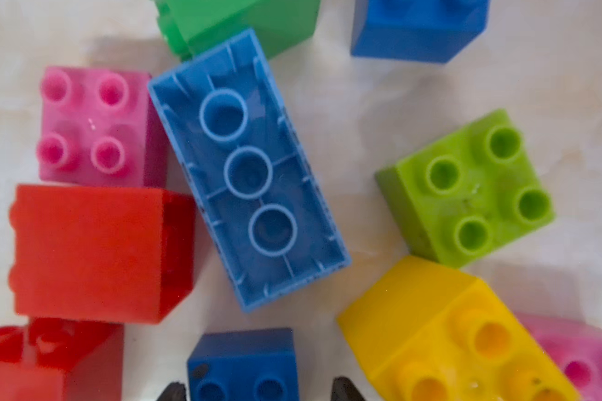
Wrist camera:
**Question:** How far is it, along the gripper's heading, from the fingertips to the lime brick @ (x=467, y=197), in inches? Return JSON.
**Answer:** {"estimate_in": 0.6}

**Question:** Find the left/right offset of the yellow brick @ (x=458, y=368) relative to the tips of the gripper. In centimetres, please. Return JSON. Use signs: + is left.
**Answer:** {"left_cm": -4.2}

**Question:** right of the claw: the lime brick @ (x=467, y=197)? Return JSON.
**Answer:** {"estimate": true}

